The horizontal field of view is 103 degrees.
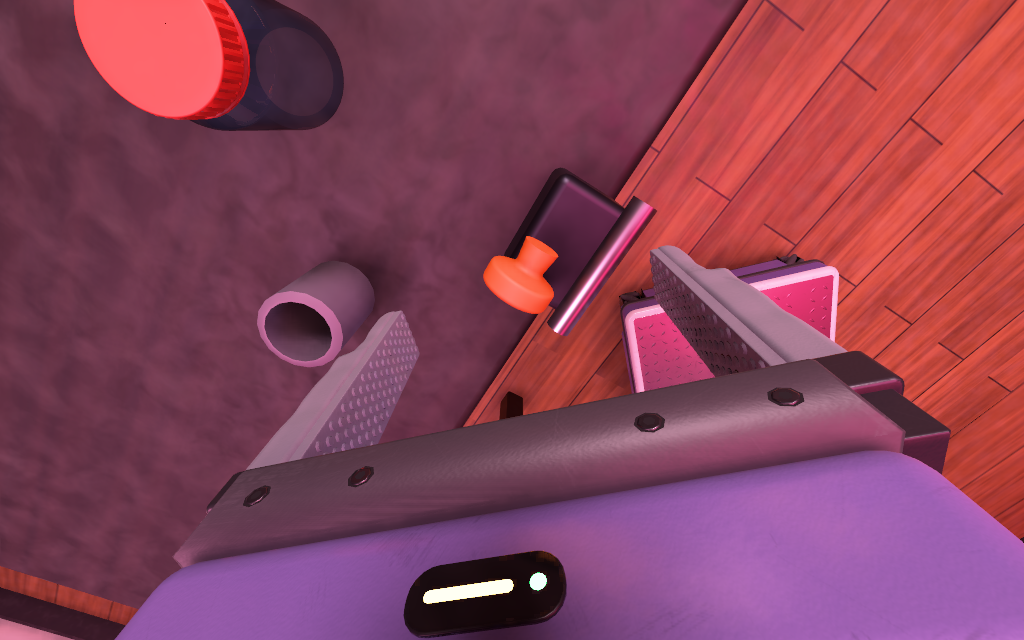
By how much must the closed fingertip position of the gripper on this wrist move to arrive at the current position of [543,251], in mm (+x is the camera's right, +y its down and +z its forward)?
(13, -36, 69)

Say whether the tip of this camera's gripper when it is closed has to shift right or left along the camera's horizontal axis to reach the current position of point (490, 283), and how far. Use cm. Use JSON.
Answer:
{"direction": "left", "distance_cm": 2.0}

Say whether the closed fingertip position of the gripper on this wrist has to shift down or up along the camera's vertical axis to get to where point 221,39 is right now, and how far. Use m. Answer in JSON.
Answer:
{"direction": "up", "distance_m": 0.120}

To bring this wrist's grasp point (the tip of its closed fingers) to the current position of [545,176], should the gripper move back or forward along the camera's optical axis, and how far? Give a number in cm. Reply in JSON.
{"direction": "forward", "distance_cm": 14.6}

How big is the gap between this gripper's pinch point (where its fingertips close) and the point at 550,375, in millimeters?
1186

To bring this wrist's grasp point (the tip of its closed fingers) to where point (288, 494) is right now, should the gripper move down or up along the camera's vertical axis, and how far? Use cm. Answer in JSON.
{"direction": "down", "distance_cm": 3.8}

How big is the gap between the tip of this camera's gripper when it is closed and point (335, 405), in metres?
0.092

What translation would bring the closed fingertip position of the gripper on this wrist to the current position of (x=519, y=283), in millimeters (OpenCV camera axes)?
(-2, -16, 67)

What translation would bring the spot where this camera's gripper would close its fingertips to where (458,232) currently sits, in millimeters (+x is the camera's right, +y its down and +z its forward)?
(-53, -68, 167)

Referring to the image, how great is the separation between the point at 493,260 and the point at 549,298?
0.043 meters

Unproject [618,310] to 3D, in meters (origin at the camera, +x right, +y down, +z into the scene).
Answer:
(0.322, -0.029, 1.248)

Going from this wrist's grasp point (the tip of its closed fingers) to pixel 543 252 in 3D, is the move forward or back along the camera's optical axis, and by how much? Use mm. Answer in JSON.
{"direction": "forward", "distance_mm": 68}

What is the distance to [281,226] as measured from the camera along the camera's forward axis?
13.90 inches

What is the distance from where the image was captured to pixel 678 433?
0.063 meters

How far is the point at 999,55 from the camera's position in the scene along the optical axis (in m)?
0.957

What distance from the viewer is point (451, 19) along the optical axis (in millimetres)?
289

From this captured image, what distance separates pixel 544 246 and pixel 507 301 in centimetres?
4.5

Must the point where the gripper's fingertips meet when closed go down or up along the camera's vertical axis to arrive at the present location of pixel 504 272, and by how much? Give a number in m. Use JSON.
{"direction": "up", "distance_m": 0.023}

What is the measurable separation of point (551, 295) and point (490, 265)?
4.4 cm

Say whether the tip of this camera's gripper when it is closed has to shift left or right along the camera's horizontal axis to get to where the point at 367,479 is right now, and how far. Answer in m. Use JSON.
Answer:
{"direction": "left", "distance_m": 0.032}
